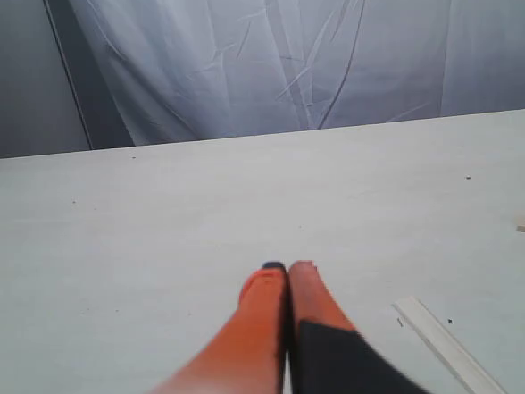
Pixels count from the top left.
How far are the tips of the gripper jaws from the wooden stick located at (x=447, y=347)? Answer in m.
0.261 m.
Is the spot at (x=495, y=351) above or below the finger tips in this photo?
Below.
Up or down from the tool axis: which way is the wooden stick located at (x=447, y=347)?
Down.
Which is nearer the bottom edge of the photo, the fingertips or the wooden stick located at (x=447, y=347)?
The wooden stick located at (x=447, y=347).
